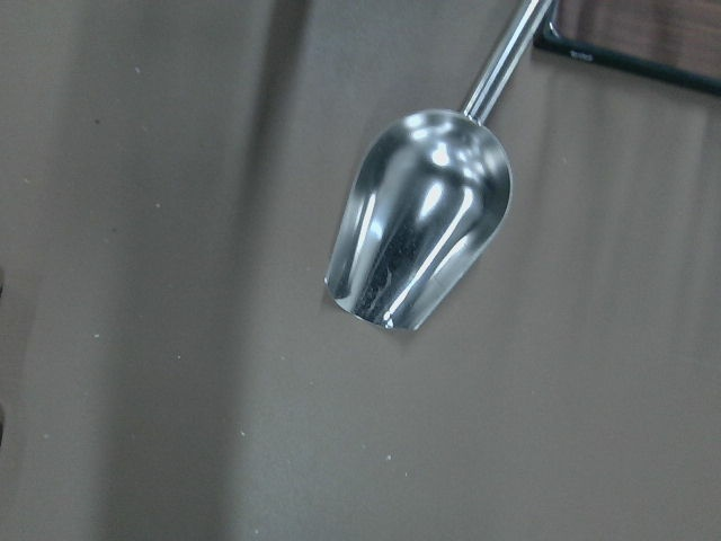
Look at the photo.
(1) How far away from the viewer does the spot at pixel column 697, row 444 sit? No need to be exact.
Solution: about 38 cm
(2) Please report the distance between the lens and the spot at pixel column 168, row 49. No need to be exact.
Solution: about 35 cm
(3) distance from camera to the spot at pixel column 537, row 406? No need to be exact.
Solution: about 37 cm
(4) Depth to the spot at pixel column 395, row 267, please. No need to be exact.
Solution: about 34 cm
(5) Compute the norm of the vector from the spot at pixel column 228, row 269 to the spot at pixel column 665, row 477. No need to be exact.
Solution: about 35 cm
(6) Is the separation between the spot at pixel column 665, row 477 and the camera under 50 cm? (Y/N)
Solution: Y
